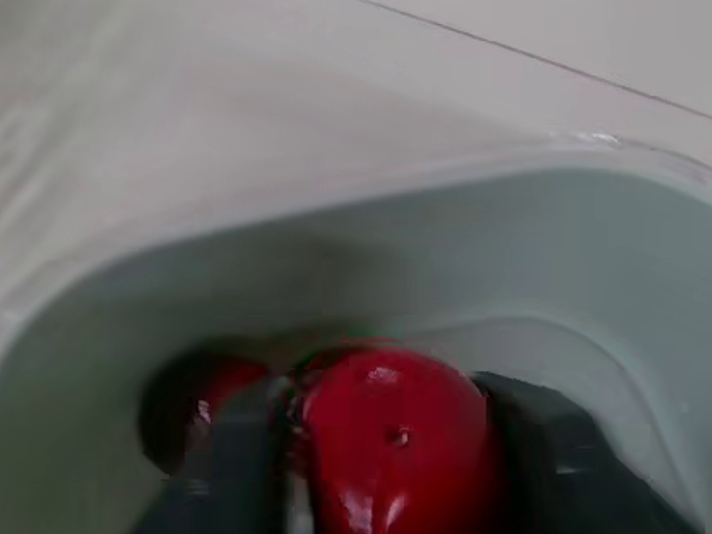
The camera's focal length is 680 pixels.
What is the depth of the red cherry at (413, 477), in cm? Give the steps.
True size ≈ 2.2 cm
Endpoints: (312, 493), (498, 464)
Apparent size = √((498 - 312)² + (493 - 464)²) = 188 px
Depth = focal length × true size / apparent size = 680 × 2.2 / 188 = 8.0 cm
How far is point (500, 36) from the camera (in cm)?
23.2
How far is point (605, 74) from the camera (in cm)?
22.3
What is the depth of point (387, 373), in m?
0.084
